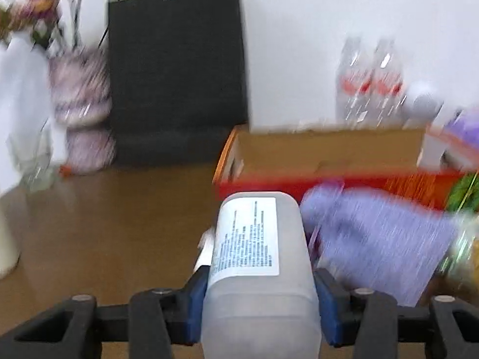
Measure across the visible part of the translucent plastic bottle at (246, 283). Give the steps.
True span ≈ 3.6 cm
Endpoints: (208, 283), (313, 283)
Apparent span = 313 - 208 = 105 px
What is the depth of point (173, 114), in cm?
63.2
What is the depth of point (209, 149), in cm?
65.0
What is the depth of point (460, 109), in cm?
72.7
